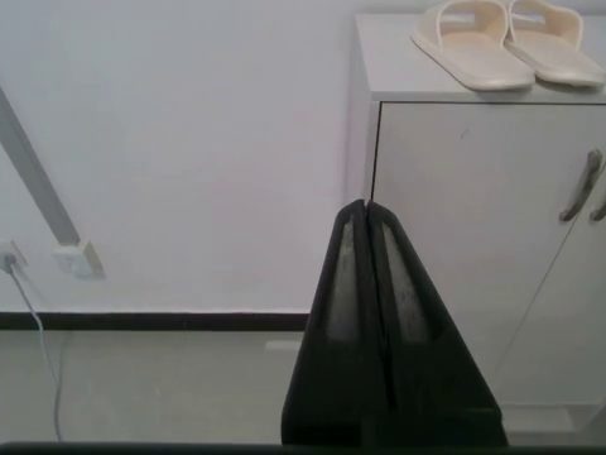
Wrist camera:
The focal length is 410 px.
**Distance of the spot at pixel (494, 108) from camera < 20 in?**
yes

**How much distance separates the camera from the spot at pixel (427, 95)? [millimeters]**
298 mm

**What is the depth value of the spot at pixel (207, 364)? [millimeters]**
817 mm

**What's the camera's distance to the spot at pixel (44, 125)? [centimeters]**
58.7 cm

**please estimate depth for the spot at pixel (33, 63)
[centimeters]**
53.4 cm

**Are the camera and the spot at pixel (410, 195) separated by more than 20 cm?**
yes

